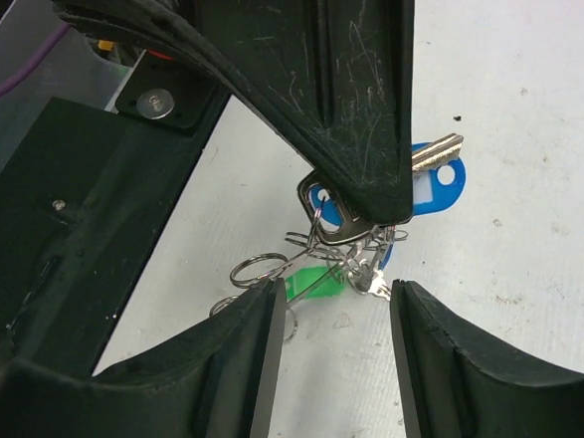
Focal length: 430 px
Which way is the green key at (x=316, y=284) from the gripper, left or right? left
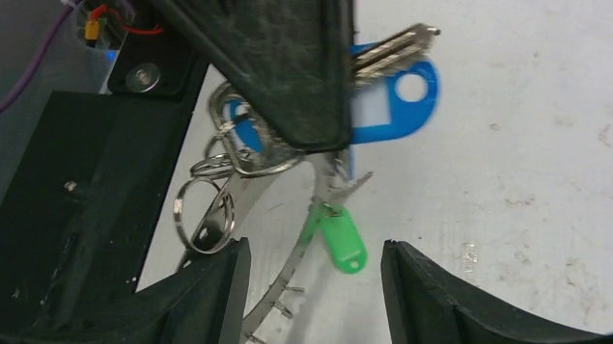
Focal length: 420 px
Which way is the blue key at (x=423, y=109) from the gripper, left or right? right
